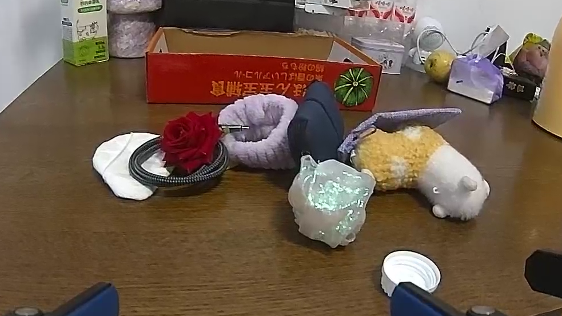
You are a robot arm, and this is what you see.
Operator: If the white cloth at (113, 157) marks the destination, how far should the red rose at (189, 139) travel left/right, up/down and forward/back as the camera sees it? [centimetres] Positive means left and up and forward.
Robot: [7.4, -1.4, 1.5]
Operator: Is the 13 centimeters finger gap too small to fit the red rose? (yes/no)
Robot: no
